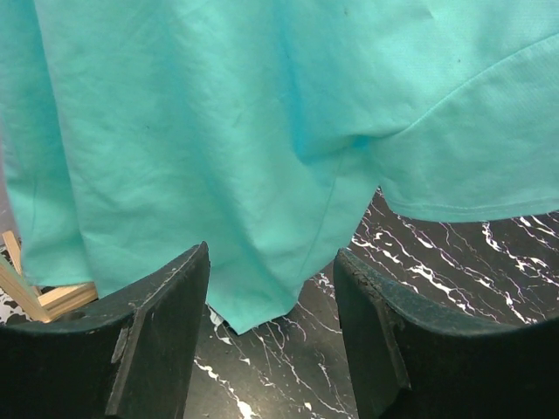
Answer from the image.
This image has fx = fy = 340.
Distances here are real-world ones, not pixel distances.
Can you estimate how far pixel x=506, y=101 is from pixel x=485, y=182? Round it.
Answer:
5cm
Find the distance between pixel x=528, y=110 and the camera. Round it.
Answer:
19cm
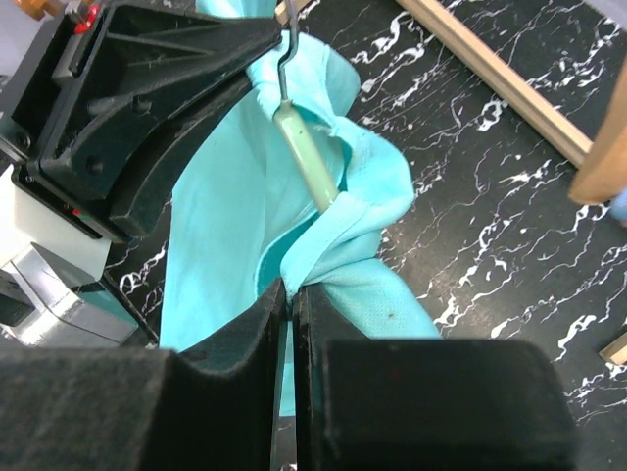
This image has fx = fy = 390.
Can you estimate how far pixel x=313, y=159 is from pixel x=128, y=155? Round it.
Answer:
8cm
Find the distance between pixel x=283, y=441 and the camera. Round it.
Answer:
49cm
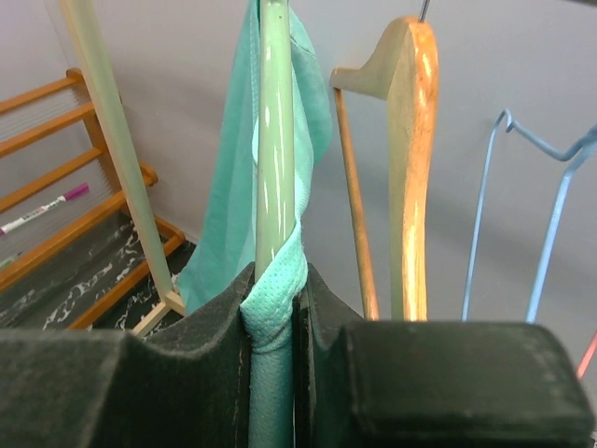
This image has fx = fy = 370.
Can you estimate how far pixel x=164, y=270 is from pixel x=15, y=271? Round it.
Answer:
19cm
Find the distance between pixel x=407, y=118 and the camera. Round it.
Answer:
17cm
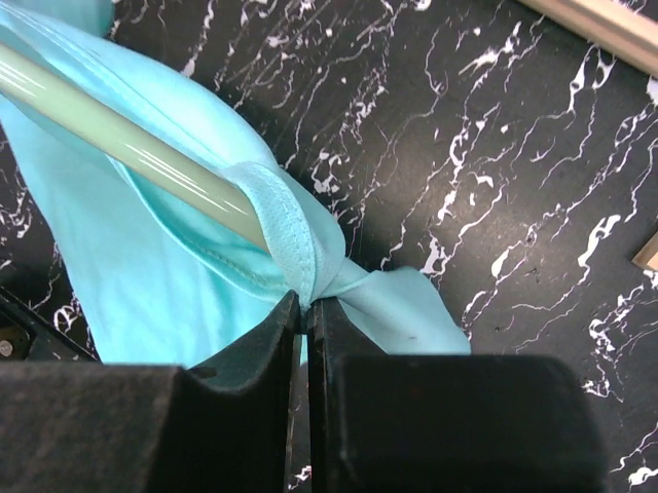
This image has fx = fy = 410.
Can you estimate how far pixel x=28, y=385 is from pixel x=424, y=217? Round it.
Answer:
37cm
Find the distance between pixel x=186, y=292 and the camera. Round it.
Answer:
39cm
